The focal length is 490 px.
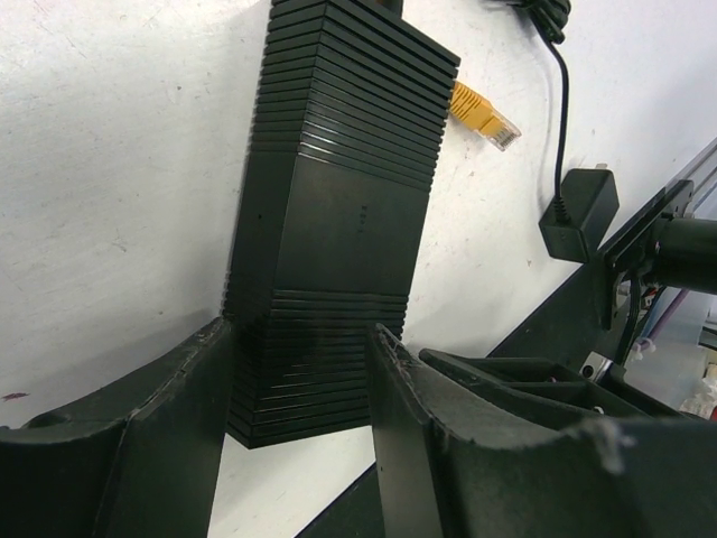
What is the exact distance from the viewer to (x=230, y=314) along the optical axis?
15.3cm

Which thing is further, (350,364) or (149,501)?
(350,364)

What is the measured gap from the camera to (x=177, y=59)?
0.133 meters

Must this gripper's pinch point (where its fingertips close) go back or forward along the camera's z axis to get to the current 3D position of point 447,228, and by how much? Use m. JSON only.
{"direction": "forward", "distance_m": 0.094}

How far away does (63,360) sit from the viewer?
125 millimetres

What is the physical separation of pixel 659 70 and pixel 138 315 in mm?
437

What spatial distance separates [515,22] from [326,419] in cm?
21.4

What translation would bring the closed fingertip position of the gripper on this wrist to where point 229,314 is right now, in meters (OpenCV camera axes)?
(-0.024, -0.004, 0.006)

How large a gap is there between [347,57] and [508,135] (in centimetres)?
11.1

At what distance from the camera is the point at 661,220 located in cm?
44.5

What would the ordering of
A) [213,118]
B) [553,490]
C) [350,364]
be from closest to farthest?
1. [553,490]
2. [213,118]
3. [350,364]

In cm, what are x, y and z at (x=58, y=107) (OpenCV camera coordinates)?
(-7.5, -4.0, 11.4)

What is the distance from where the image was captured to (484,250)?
0.271 meters

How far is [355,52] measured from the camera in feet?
0.477

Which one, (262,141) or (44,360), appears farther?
(262,141)

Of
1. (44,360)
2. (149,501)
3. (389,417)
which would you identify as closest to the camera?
(149,501)

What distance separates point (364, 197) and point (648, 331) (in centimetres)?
47.1

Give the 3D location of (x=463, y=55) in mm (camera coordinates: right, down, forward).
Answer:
(47, -97, 225)

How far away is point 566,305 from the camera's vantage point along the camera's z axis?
363mm

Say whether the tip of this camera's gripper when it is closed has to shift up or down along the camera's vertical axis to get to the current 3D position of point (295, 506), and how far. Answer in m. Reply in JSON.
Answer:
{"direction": "down", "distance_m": 0.082}

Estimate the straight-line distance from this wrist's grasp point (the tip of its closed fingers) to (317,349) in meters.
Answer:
0.013

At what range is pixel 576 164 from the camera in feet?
1.086

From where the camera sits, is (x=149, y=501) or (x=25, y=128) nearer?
(x=149, y=501)

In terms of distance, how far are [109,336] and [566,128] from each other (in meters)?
0.269

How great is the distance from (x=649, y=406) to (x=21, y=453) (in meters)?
0.253

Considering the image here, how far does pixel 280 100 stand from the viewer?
0.473 feet

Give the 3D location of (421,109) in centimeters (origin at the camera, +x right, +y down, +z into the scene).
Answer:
(2.2, -5.5, 17.1)
